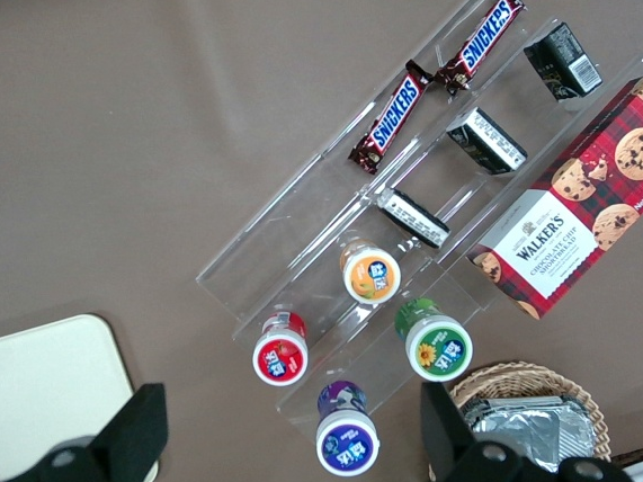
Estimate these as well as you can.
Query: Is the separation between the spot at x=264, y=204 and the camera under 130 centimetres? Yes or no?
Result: yes
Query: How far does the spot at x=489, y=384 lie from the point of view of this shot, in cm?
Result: 55.9
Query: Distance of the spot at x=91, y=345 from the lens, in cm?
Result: 57.9
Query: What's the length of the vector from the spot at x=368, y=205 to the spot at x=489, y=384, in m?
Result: 0.269
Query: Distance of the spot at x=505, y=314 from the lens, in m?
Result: 0.590
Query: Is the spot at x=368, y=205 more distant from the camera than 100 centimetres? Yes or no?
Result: no
